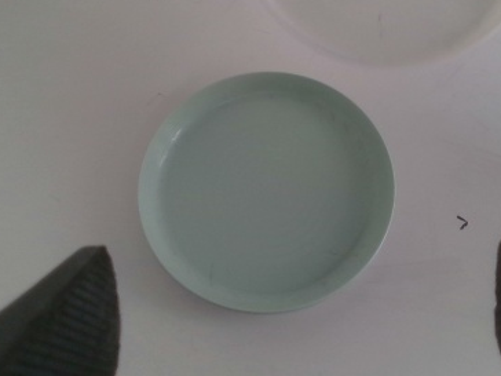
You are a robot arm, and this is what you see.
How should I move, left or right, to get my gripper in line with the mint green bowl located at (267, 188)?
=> From the hand's current position, the mint green bowl is to the left.
